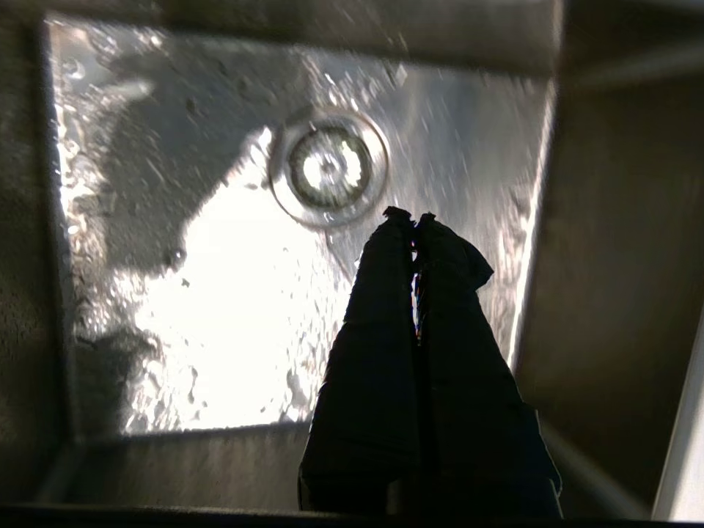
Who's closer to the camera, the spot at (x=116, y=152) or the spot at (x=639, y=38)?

The spot at (x=639, y=38)

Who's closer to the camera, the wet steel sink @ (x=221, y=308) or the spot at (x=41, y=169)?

The spot at (x=41, y=169)

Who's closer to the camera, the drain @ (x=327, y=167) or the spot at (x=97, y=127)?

The spot at (x=97, y=127)

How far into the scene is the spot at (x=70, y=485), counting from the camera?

43.0 centimetres

